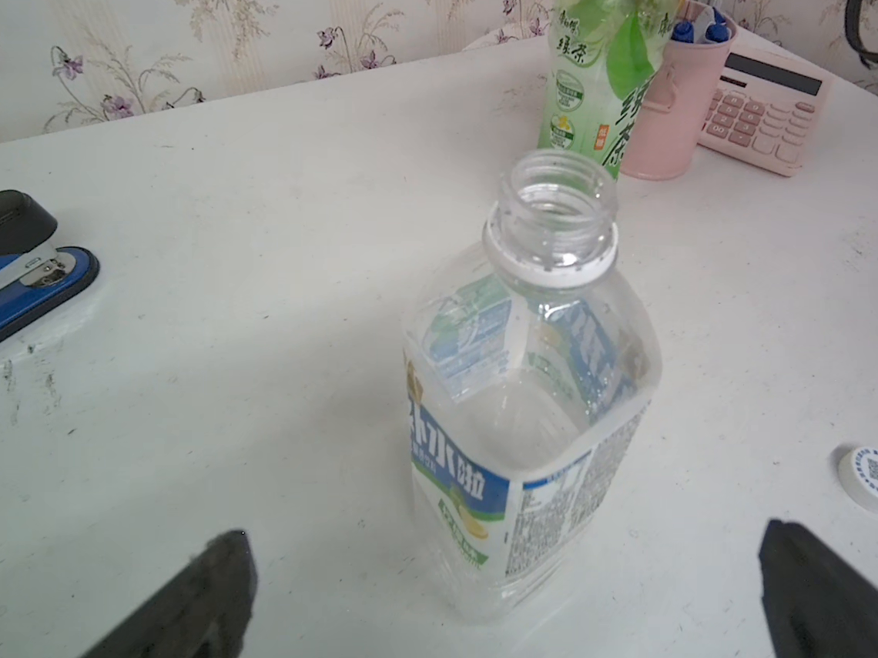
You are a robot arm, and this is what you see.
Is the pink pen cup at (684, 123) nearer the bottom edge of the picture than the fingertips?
No.

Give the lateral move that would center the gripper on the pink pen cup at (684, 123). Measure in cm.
About 13.8 centimeters to the right.

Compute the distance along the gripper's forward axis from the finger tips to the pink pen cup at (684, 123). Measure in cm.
Something like 36.2 centimeters.

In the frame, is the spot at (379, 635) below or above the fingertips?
In the frame, the spot at (379, 635) is below the fingertips.

